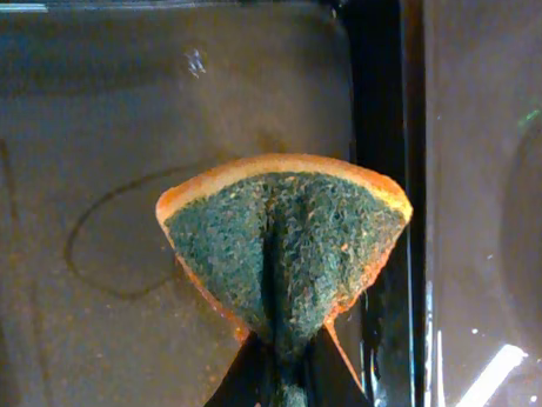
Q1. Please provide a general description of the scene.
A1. A dark gripper is pinching a folded sponge with a dark green scouring side and an orange edge. Beneath it is a dark, shallow tray with visible marks on its surface. A shiny, greyish-brown surface is visible to the right.

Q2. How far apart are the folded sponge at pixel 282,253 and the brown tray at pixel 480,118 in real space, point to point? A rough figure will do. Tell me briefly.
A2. They're about 0.15 metres apart.

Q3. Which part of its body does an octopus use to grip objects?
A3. The suckers on its arms

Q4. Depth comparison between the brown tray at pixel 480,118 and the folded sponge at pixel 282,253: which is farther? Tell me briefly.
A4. Looks like the brown tray.

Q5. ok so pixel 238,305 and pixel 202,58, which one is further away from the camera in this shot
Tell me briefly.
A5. I'd go with pixel 202,58.

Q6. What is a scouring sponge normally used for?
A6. Scrubbing and cleaning surfaces

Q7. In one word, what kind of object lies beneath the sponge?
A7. Tray

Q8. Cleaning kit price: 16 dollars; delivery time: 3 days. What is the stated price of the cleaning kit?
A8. 16 dollars

